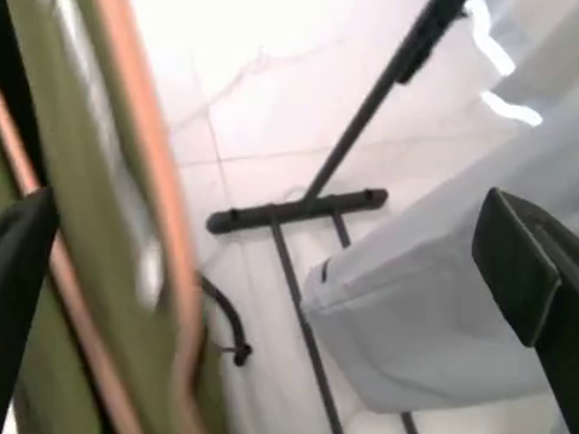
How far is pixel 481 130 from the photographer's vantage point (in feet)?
4.812

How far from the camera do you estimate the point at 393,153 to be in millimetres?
1361

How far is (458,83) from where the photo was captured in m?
1.508

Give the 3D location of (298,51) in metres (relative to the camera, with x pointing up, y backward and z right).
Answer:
(0.417, -1.406, 0.019)

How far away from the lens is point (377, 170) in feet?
4.356

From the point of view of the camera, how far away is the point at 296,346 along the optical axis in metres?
1.097

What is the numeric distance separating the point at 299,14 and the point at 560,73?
25.63 inches

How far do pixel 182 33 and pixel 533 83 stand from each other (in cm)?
88.3

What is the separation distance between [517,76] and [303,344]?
2.903ft

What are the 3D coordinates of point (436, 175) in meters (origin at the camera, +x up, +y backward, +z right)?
(0.100, -1.367, 0.344)

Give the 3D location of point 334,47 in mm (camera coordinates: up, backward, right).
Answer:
(434, -1442, 111)

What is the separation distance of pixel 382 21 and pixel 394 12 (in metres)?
0.055

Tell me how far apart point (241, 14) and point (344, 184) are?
51.7 centimetres

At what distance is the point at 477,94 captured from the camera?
1.513 m

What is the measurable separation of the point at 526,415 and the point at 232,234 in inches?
27.59

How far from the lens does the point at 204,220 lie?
114.7 centimetres

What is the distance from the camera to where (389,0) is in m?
1.565

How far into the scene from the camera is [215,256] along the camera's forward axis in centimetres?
112.4
